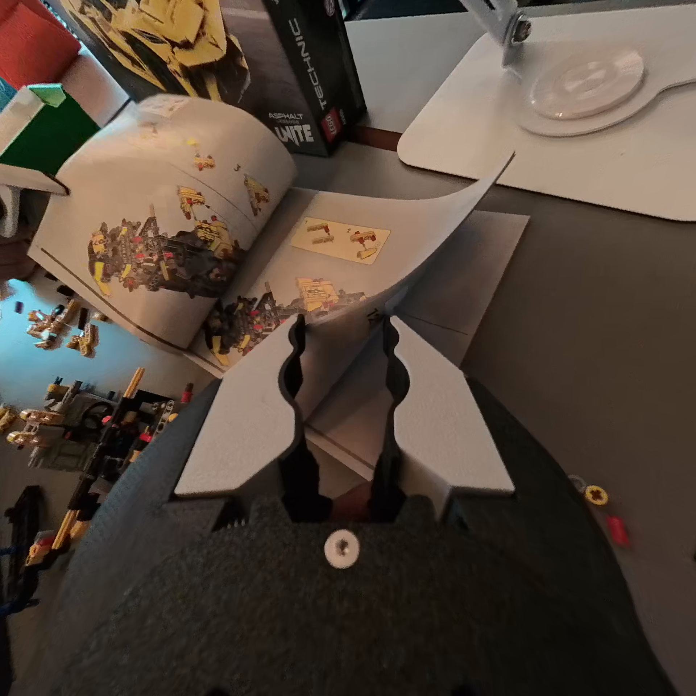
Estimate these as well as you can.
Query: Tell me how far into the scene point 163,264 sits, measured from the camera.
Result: 0.23 m
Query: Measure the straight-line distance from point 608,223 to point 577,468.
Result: 0.14 m
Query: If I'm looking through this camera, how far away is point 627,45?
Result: 0.20 m
